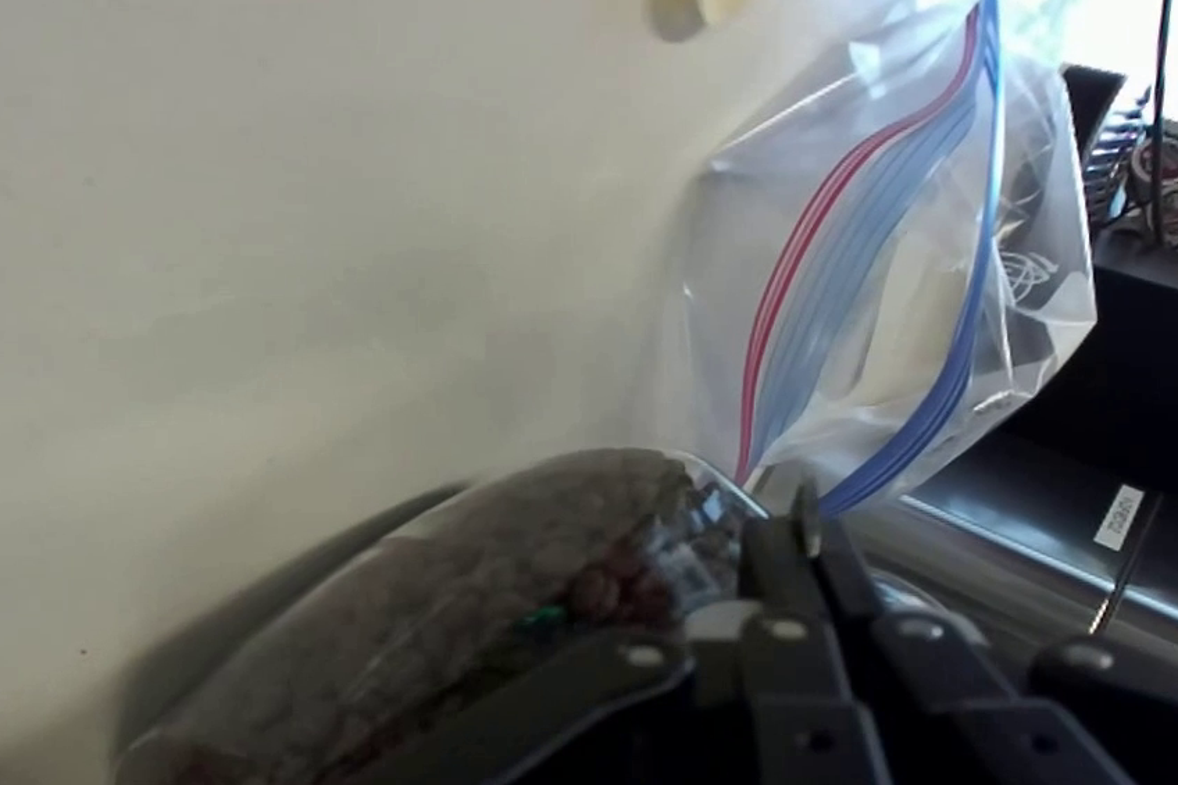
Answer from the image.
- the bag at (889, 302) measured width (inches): 5.3
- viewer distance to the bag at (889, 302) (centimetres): 31.7
